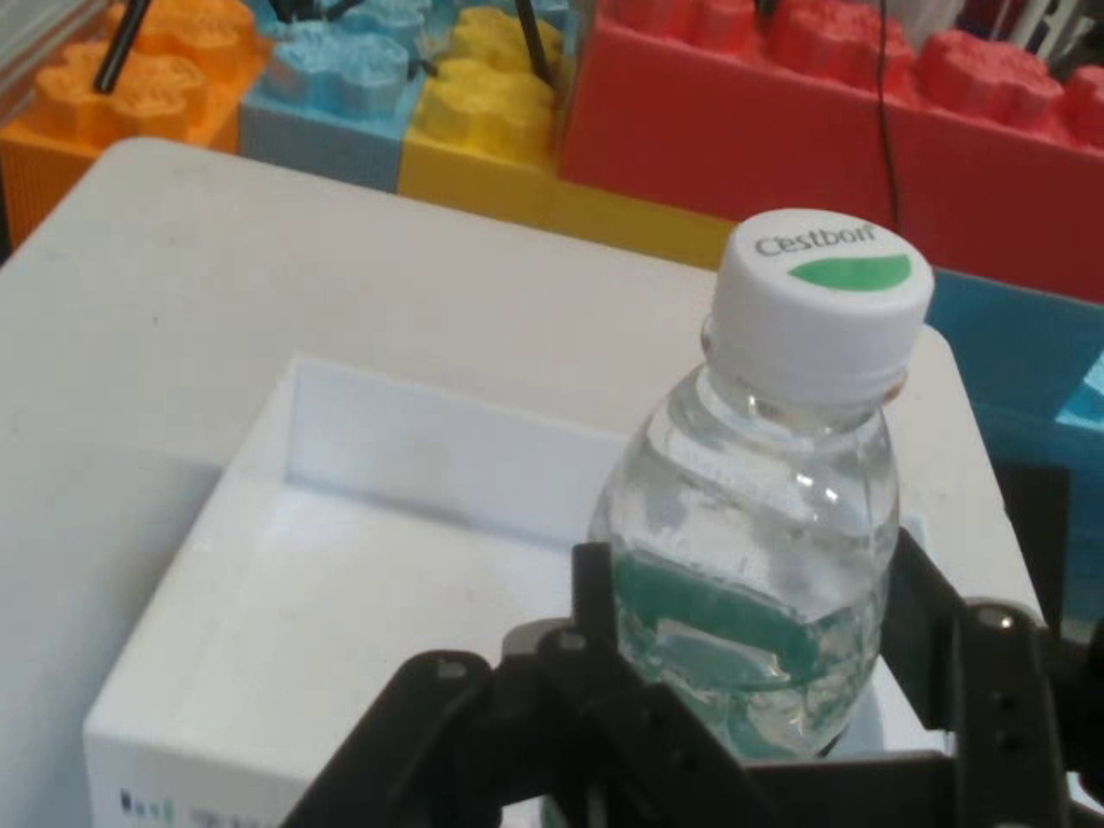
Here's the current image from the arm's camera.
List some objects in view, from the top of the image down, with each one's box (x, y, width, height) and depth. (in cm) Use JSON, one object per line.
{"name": "red toy block", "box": [561, 0, 543, 302], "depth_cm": 94.5}
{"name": "orange toy block", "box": [0, 0, 267, 245], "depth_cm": 90.5}
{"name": "yellow toy block", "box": [398, 7, 164, 219], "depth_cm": 99.6}
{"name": "blue toy block", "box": [240, 22, 184, 169], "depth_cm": 98.0}
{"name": "yellow toy block", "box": [545, 181, 190, 90], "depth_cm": 101.9}
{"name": "white box", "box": [85, 361, 853, 467], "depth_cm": 49.9}

